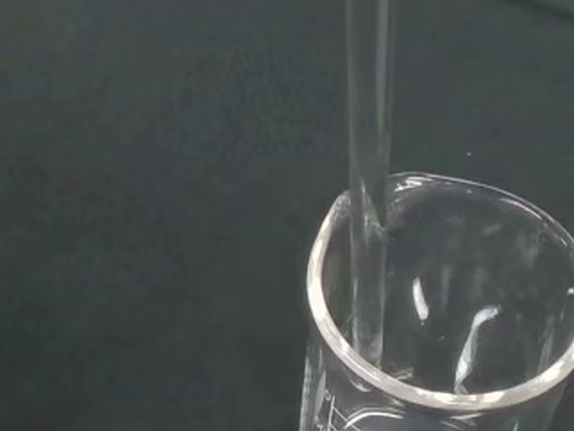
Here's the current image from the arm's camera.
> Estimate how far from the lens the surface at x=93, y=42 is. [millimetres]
457
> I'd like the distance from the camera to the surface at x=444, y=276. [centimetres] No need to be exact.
30
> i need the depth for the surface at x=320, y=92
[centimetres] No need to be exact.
44
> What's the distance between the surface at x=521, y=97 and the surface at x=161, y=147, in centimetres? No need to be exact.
14
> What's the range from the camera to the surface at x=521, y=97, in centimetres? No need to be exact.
44
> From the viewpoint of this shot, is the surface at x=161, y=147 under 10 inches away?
no
